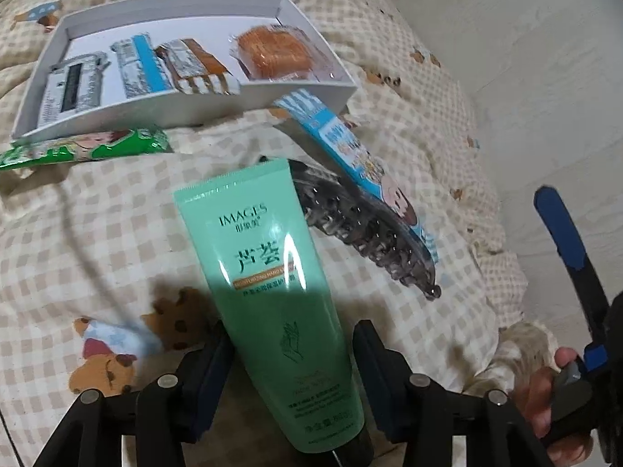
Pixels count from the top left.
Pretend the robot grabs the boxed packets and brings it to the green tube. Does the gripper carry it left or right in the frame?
Right
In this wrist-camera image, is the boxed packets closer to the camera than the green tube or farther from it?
Farther
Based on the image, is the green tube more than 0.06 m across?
No
